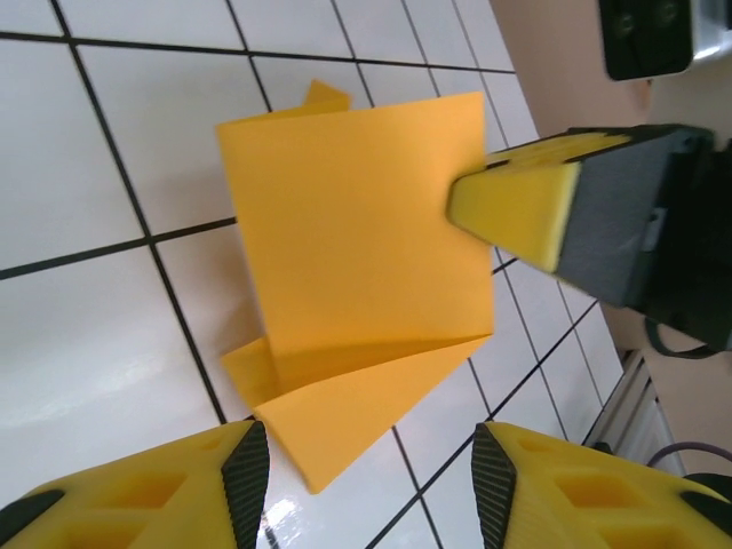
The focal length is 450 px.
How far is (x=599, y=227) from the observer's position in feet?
0.474

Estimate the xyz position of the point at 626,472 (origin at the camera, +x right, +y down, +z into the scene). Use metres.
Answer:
(0.040, 0.030, 0.068)

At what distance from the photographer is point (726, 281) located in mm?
143

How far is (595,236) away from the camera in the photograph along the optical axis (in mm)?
145

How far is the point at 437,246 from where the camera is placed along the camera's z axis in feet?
0.510

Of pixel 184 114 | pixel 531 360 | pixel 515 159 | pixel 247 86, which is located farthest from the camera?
pixel 531 360

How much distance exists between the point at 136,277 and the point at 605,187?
194mm

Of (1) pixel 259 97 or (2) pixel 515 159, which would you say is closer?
(2) pixel 515 159

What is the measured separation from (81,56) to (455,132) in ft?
0.609

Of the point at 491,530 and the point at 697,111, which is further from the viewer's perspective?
the point at 697,111

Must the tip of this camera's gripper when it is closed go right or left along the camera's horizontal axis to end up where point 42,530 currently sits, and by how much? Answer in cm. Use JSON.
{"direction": "left", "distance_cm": 4.0}

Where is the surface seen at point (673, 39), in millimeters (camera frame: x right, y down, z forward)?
(108, -83, 157)

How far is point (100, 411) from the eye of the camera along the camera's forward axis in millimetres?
185

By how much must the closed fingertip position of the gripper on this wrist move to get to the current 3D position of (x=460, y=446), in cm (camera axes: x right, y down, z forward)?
(6.9, 8.9, 23.5)

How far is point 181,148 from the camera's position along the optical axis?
23.6 centimetres

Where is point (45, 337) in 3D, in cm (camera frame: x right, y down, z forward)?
(-12.7, 2.4, 17.8)

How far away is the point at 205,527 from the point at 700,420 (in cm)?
74.2

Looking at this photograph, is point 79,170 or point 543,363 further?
point 543,363

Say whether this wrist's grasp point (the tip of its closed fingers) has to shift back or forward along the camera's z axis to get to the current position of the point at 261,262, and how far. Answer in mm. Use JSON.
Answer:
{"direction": "forward", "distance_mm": 51}

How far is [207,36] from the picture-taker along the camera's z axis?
26.2 centimetres

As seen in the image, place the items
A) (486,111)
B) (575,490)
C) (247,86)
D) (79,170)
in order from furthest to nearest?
(486,111)
(247,86)
(79,170)
(575,490)

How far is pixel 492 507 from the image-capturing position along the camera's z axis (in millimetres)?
80

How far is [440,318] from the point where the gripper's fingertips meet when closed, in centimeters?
7.6

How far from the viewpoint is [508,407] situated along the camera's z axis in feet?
1.251

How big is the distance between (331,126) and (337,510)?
209mm

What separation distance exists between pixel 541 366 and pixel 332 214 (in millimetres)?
359
